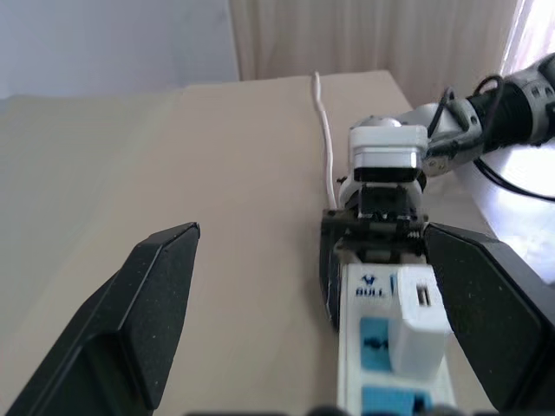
What's the camera depth reading for the point at x=422, y=359 (mm)? Answer in a sentence.
It's about 168 millimeters away.

Please identify which of the point at x=297, y=233 and the point at x=145, y=276 is nearest the camera. Answer in a sentence.
The point at x=145, y=276 is the nearer one.

Check whether the point at x=302, y=255 lies at a greater depth than the point at x=217, y=160. Reply YES or NO.
NO

When you look at this photo, can you tell me which of the two, the point at x=238, y=253 or the point at x=386, y=350, is positioned farther away from the camera that took it? Answer in a sentence.
The point at x=238, y=253 is the farther one.

How far from the point at x=386, y=350 is the point at x=145, y=276 (mm)? Tell me briefly.
About 166 millimeters, straight-line.

